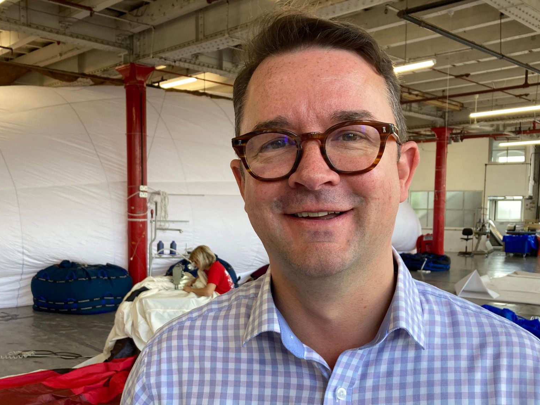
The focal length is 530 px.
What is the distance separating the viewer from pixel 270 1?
8.10 meters

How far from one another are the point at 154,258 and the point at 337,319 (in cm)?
849

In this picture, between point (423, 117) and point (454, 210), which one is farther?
point (454, 210)

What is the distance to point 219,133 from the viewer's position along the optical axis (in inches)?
457

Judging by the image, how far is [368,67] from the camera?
44.8 inches

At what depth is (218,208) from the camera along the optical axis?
10750 millimetres

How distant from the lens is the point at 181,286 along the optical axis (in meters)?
6.43

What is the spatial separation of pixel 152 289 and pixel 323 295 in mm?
5177

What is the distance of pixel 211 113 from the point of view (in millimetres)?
11742

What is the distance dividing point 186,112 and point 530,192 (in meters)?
19.0

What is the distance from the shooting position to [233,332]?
3.67ft

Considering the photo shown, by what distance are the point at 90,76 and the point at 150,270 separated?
4.61 m

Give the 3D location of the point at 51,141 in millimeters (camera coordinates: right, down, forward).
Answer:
(-3935, -1092, 9435)

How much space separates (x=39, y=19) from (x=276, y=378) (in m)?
9.39

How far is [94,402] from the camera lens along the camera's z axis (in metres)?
4.42

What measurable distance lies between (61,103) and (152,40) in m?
2.22

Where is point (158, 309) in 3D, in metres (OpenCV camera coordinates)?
(-1.16, 1.12, 5.52)

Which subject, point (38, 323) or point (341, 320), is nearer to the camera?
point (341, 320)

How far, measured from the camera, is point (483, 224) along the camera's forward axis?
20968 mm

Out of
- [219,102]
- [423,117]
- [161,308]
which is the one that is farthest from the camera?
[423,117]

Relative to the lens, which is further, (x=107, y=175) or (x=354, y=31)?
(x=107, y=175)

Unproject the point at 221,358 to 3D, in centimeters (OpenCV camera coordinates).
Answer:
(-10, 32, 109)

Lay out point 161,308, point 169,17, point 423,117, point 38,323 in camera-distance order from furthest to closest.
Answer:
point 423,117 > point 169,17 > point 38,323 > point 161,308
